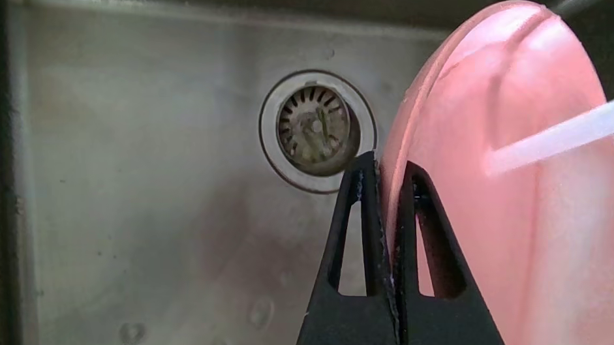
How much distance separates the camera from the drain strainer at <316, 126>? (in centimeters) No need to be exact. 39 cm
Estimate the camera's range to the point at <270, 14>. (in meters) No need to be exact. 0.38 m
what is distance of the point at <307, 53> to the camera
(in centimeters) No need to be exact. 40 cm
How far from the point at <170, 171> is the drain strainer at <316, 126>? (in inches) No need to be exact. 5 in
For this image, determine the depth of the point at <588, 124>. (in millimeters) 152 mm
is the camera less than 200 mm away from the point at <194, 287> no
